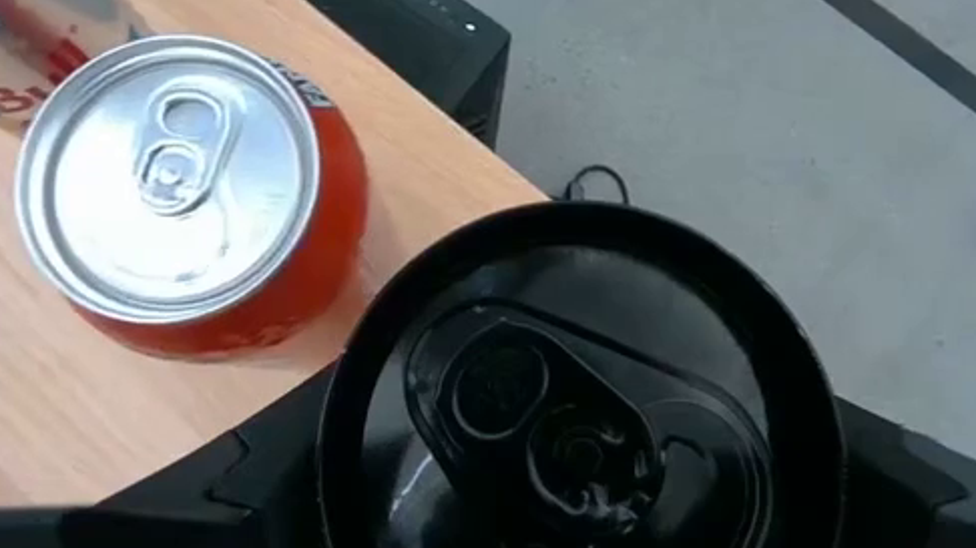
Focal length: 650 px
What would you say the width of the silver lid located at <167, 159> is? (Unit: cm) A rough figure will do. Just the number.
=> 5
